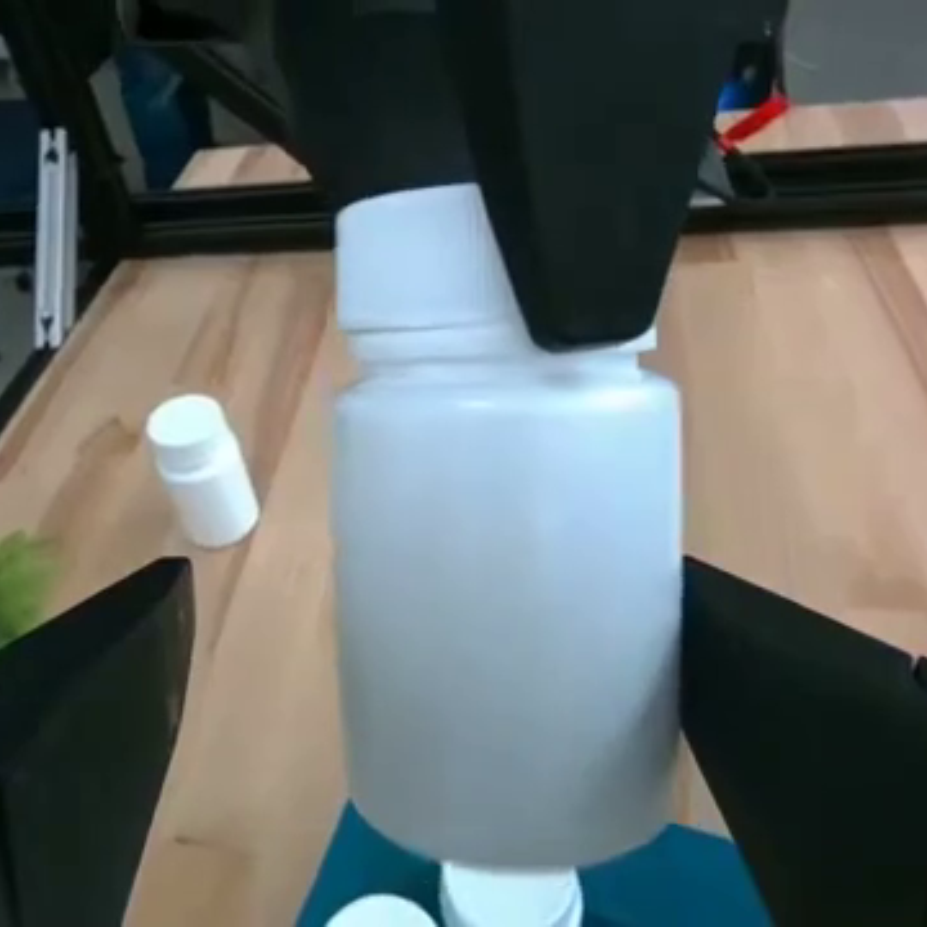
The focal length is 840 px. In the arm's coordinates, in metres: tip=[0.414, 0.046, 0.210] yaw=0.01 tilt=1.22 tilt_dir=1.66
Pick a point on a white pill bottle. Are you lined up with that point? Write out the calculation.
White pill bottle: pixel (503, 619)
Going straight down, the gripper lands at: (444, 599)
Gap right in the image ≈ 0.007 m
Gap up in the image ≈ -0.019 m
Image right, in the arm's axes = (cos(yaw), sin(yaw)) = (cos(0.01), sin(0.01)) = (1.000, 0.010)
Image up, in the arm's axes = (-sin(yaw), cos(yaw)) = (-0.010, 1.000)
Move = gap right · image right + gap up · image up = 0.007 · (1.000, 0.010) + (-0.019) · (-0.010, 1.000) = (0.007, -0.019) m
Goal = tip + move = (0.414, 0.046) + (0.007, -0.019) = (0.421, 0.027) m
Length of the move = √(0.007² + (-0.019)²) = 0.02025 m
Lined up (within 0.02 m)? 0.02025 ≥ 0.02, so no
